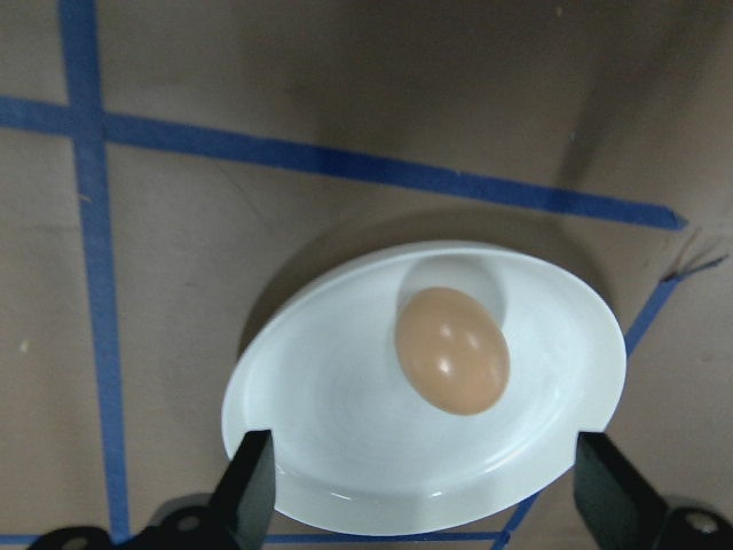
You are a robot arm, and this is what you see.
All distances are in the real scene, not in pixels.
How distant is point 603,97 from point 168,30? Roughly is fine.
14 cm
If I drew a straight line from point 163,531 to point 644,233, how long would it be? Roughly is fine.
21 cm
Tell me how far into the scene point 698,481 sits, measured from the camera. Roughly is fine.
35 cm
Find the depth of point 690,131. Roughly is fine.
20 cm
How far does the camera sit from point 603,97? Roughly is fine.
18 cm
